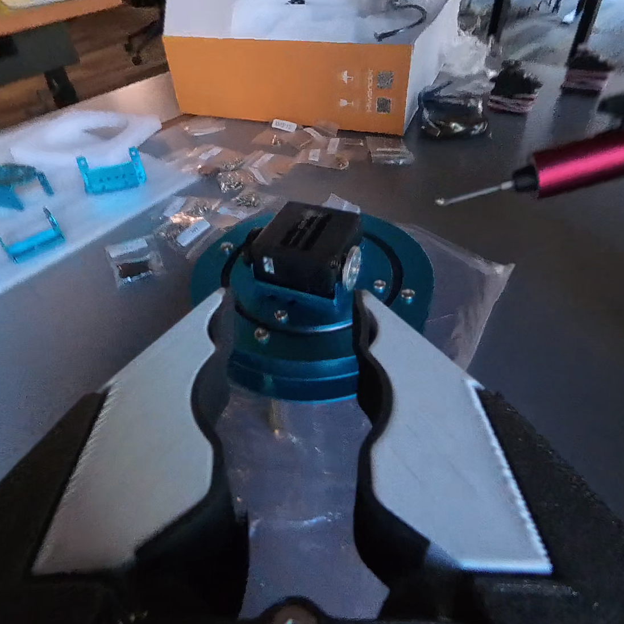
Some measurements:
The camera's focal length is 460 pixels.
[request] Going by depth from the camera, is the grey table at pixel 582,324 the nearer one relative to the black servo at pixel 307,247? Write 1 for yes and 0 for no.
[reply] 0
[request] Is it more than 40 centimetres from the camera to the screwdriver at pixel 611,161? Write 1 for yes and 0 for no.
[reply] 0
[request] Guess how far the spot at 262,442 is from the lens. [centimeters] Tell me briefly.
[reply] 24.2 centimetres.
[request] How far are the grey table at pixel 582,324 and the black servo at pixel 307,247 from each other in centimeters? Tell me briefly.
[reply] About 20.7 centimetres apart.
